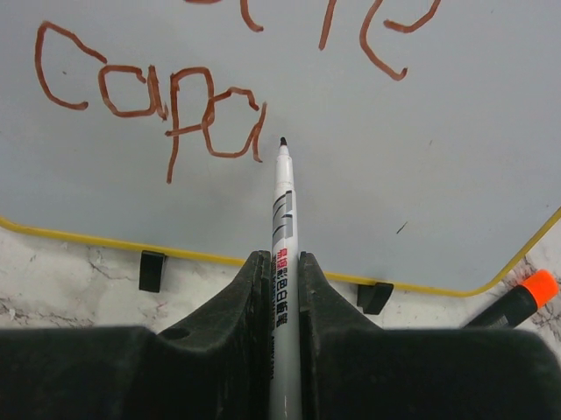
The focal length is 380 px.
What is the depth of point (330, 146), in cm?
20.4
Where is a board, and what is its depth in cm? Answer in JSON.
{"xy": [454, 108], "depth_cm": 19.6}
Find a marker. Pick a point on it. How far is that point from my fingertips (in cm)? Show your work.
Where the fingertips would meet: at (286, 261), depth: about 14.9 cm
Marker: at (534, 292), depth: about 33.4 cm
Forward = object depth - fingertip depth = 33.4 - 14.9 = 18.5 cm
Right of the fingertips: about 21.3 cm
Down from the fingertips: about 5.2 cm
Total distance = sqrt(forward^2 + right^2 + down^2) = sqrt(18.5^2 + 21.3^2 + 5.2^2) = 28.7 cm
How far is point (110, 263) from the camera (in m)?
0.254
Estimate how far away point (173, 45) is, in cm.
16.5
